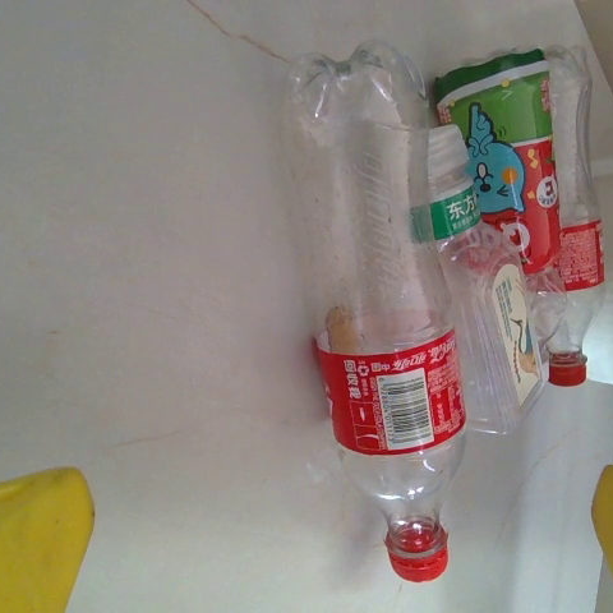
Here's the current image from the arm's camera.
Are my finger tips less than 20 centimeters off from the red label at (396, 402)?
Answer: yes
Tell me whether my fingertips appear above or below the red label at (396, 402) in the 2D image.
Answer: below
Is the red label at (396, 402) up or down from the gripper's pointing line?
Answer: down
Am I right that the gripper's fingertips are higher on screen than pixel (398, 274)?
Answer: no
